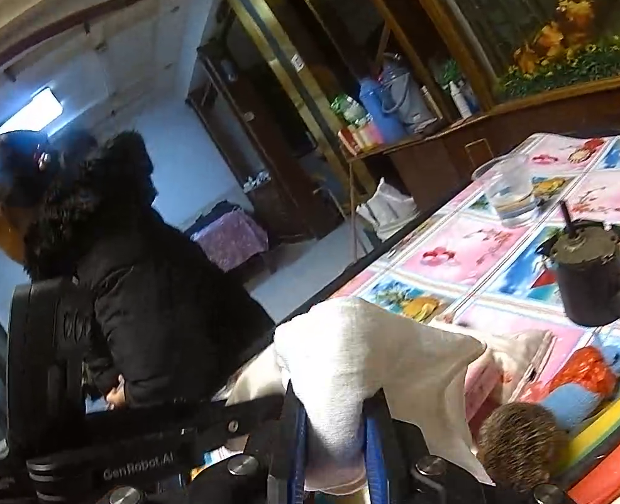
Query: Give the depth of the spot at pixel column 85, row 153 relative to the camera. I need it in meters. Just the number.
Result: 0.477
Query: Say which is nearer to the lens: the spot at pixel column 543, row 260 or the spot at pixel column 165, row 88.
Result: spot at pixel column 543, row 260
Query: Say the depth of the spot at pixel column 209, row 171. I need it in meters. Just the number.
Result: 4.794
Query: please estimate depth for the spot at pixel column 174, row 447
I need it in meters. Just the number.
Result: 0.139
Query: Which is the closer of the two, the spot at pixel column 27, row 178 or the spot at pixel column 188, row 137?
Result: spot at pixel column 27, row 178
